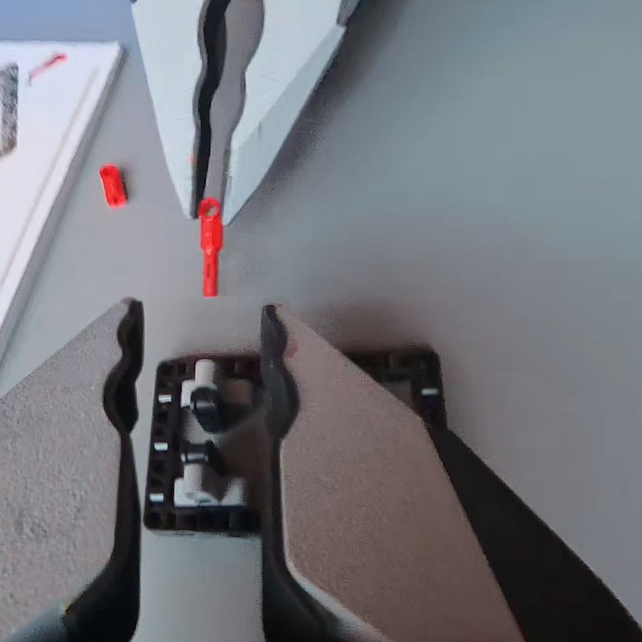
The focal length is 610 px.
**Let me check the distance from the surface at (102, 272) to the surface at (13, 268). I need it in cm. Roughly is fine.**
About 3cm.

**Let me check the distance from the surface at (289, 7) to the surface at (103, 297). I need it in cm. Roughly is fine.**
About 11cm.

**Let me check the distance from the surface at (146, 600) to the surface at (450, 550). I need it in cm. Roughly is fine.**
About 12cm.

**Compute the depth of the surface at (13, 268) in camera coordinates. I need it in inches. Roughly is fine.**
About 8in.

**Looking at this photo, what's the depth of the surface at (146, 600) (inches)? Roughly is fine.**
About 7in.

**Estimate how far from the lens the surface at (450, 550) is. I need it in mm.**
About 77mm.

